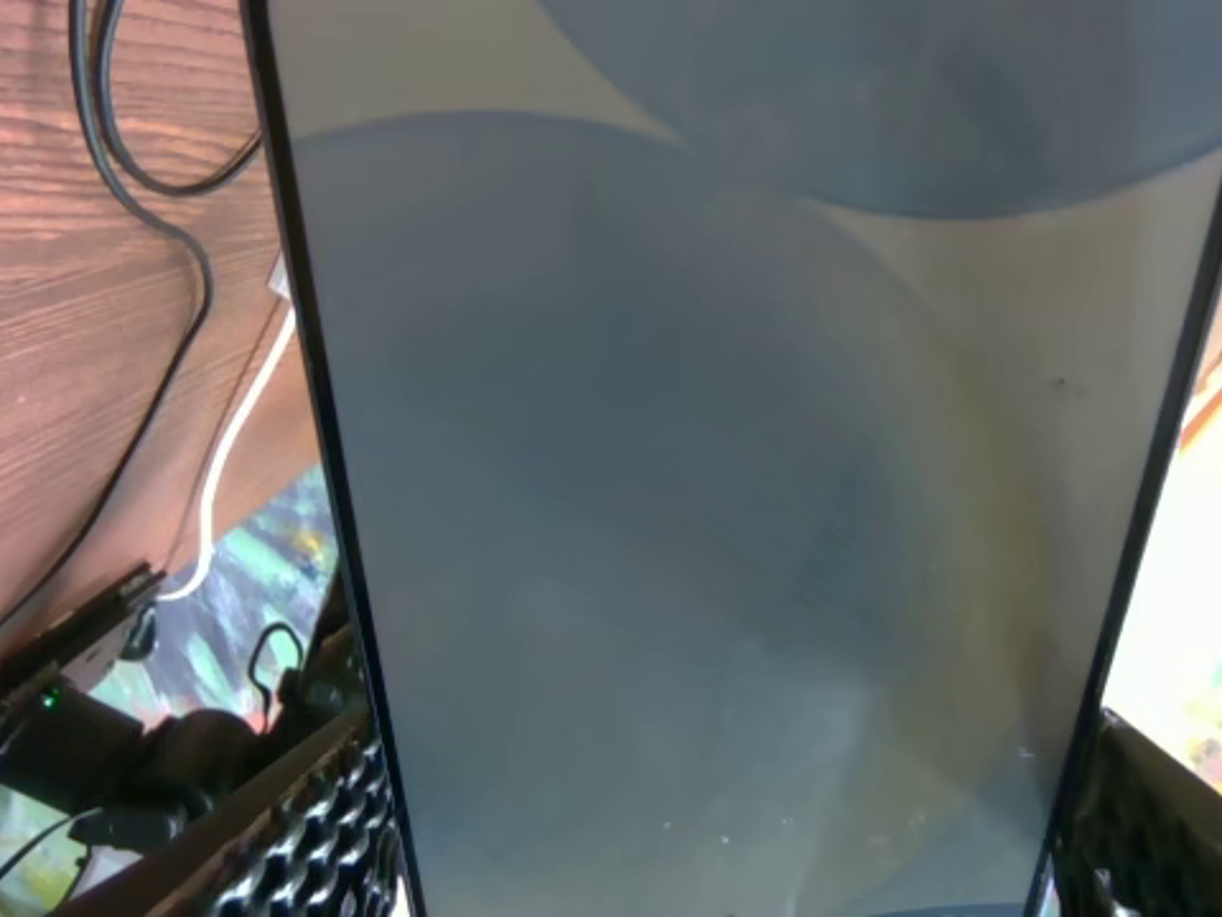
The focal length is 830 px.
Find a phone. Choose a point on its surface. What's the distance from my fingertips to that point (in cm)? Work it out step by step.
Where the fingertips would meet: at (686, 752), depth ≈ 9.5 cm
Phone: at (744, 485), depth ≈ 7.2 cm
Forward = object depth − fingertip depth = 7.2 − 9.5 = -2.3 cm
Right of the fingertips ≈ 0.5 cm
Down from the fingertips ≈ -3.1 cm
Total distance = √(forward² + right² + down²) = √((-2.3)² + 0.5² + (-3.1)²) = 3.9 cm
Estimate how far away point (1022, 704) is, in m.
0.081
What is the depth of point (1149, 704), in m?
1.131
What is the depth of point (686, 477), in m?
0.072
